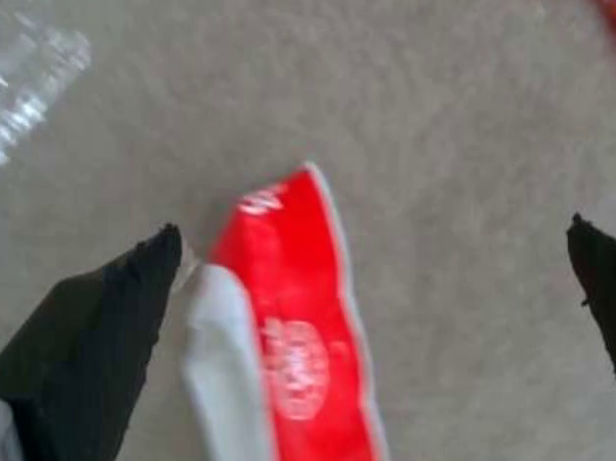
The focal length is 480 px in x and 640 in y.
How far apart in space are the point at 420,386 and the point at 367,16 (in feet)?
0.602

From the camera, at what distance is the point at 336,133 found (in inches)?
11.59

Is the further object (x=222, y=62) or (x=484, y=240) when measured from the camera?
(x=484, y=240)

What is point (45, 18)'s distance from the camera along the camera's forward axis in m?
0.239

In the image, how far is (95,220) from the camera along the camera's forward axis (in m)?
0.240

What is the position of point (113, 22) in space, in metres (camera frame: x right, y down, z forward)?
(-0.098, -0.080, 0.251)

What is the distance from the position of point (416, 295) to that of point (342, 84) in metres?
0.111

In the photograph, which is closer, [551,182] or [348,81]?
[348,81]

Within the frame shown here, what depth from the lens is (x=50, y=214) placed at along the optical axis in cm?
23.3

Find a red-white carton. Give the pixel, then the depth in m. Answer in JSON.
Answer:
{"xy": [300, 360], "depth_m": 0.240}

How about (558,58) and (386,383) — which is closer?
(386,383)

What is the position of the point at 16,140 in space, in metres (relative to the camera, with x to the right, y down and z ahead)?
(-0.135, -0.031, 0.231)

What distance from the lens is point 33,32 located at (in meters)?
0.237

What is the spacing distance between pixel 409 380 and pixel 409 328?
0.025 m

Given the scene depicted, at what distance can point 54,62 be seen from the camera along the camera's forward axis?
239mm

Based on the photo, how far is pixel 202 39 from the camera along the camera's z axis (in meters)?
0.268

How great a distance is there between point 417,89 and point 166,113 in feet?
0.533

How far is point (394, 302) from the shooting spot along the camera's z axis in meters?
0.301
